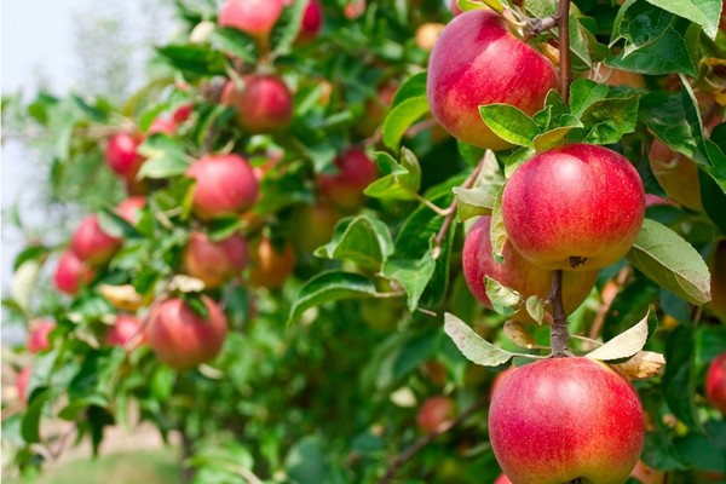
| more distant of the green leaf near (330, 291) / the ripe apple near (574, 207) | The green leaf. |
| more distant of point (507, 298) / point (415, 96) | Point (415, 96). |
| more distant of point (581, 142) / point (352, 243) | Point (352, 243). |
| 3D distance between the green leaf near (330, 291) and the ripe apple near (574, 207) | 11in. |
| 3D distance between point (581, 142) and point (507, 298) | 4in. |
